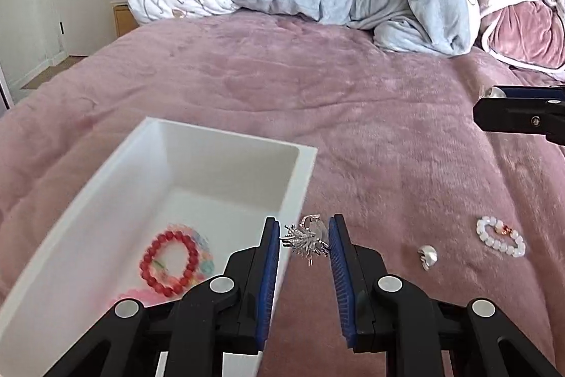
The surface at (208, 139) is 8.9 cm above the bed.
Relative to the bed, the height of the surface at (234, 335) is 19.9 cm.
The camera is 27.4 cm above the bed.
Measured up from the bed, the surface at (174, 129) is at 9.5 cm.
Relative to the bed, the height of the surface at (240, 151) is 7.9 cm.
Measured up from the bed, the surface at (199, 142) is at 8.3 cm.
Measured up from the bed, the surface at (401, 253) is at 0.0 cm.
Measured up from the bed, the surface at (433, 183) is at 0.0 cm.
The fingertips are 16.5 cm off the bed.
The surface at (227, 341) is 19.7 cm above the bed.
